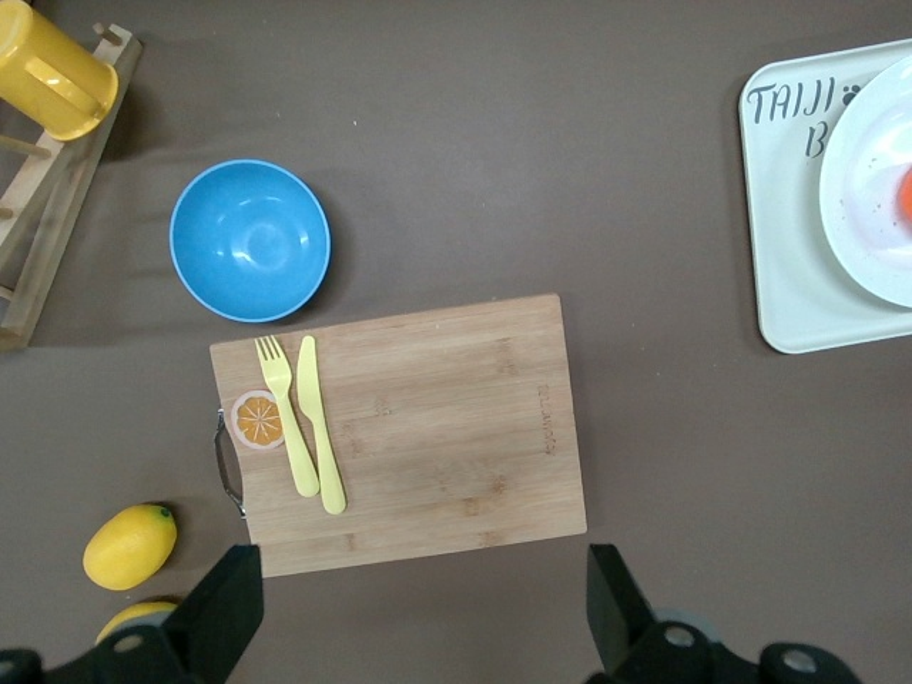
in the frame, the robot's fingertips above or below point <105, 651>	above
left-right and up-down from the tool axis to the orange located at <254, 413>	left 18 cm, down 3 cm
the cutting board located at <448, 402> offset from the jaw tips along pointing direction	36 cm
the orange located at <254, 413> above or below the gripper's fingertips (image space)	above
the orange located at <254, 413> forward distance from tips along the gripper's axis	35 cm
